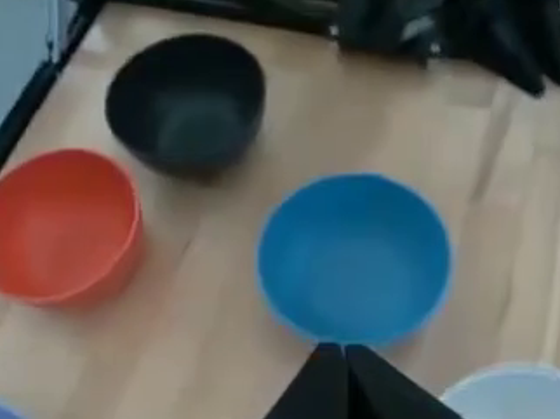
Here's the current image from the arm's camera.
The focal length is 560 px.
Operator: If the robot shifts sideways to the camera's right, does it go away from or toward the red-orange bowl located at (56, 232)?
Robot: away from
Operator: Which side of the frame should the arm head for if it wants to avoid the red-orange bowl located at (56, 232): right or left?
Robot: right
